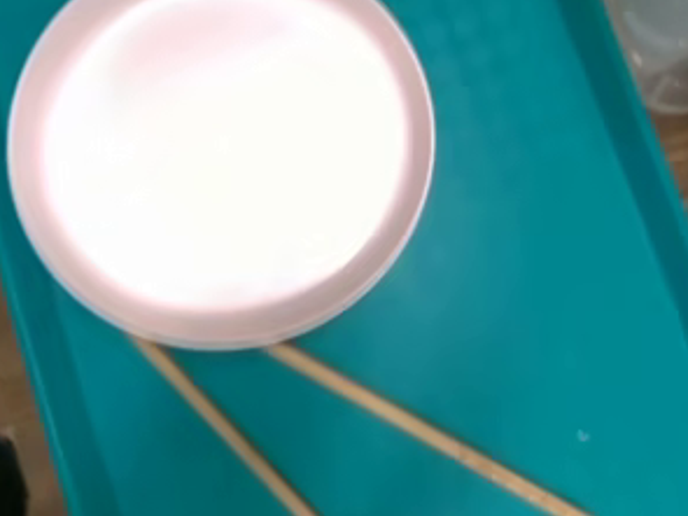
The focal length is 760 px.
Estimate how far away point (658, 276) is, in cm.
36.7
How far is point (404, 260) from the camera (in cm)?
35.8
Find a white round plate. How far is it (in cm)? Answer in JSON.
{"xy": [222, 136], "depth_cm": 35.1}
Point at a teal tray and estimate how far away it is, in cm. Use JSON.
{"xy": [537, 328], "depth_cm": 35.8}
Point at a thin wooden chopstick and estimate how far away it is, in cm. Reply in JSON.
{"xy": [290, 356], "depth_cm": 34.4}
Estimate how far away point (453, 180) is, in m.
0.366
